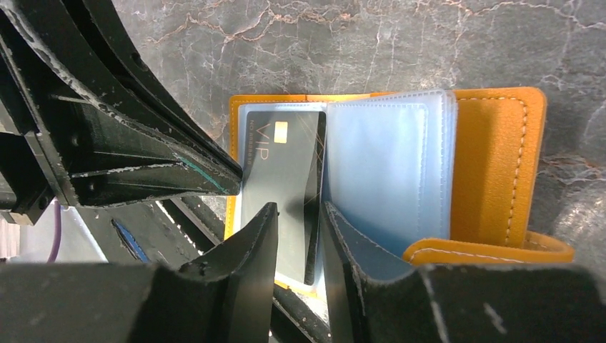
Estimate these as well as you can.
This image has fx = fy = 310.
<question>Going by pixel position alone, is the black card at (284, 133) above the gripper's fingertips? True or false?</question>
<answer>True.</answer>
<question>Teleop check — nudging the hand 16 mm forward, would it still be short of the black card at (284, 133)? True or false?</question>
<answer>True.</answer>
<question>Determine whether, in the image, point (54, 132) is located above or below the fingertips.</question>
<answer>Above.</answer>
